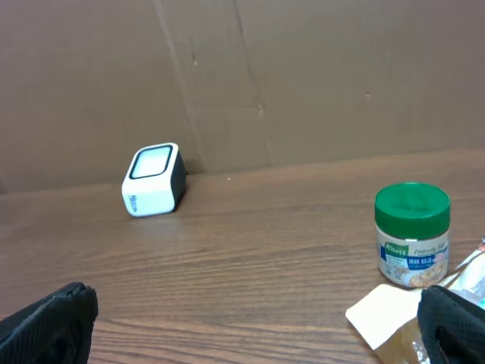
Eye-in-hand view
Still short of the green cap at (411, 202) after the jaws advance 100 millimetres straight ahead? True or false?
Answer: true
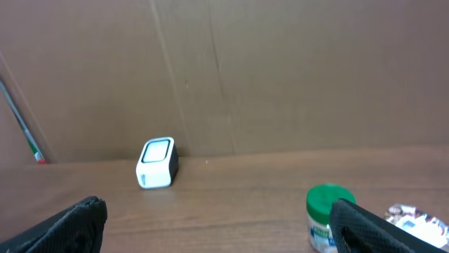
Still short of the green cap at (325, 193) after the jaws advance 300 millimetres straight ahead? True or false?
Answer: false
